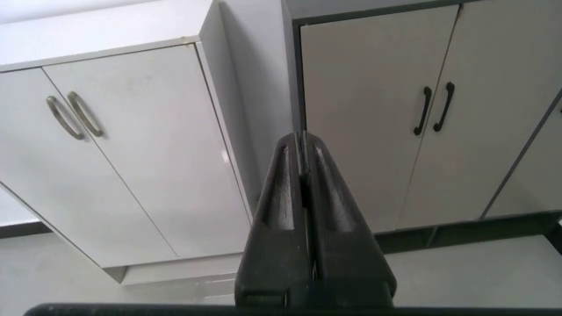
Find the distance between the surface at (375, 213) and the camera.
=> roughly 807 mm
